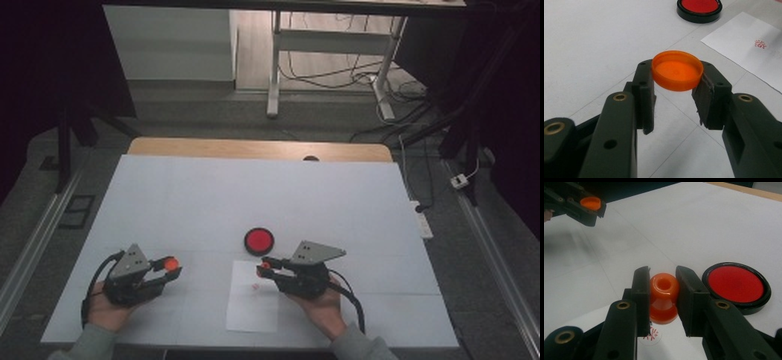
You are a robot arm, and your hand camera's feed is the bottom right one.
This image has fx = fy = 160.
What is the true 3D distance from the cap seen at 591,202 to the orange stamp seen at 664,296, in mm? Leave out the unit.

197

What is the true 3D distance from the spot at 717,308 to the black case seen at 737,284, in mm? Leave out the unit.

133

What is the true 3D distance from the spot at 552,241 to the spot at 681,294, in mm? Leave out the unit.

324

